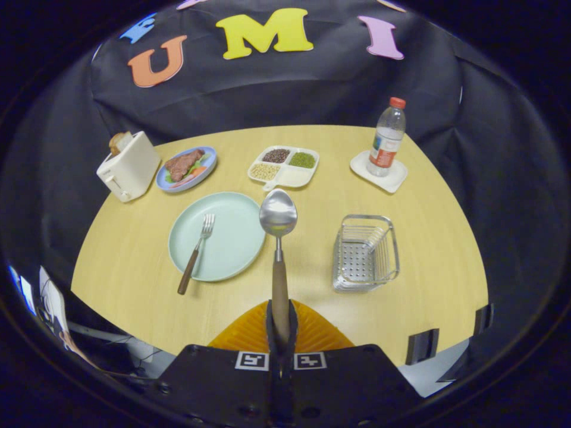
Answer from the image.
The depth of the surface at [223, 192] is 408 millimetres.
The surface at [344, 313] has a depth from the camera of 247 millimetres.
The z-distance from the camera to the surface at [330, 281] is 287 millimetres.
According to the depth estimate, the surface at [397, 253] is 204 millimetres from the camera.
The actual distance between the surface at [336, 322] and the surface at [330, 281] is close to 80 millimetres.
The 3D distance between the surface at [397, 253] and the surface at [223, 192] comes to 360 millimetres.
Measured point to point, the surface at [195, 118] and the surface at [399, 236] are 937 millimetres apart.
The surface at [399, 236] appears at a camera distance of 322 millimetres.
